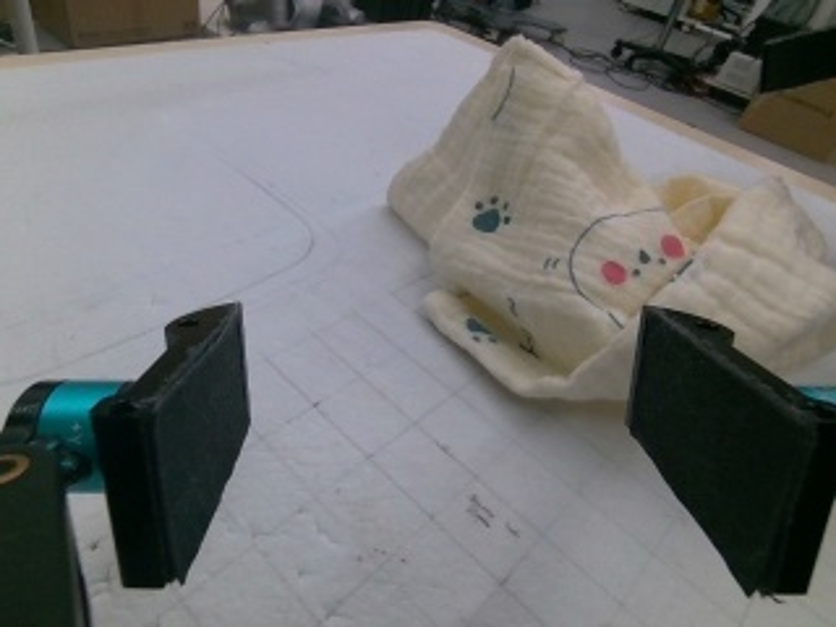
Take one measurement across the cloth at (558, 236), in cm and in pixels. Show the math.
Actual span ≈ 15.7 cm
Edges: (415, 157), (789, 366)
Span in the image = √((789 − 415)² + (366 − 157)²) = 428 px
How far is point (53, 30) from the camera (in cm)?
201.6
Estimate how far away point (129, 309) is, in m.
0.190
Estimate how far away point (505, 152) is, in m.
0.206
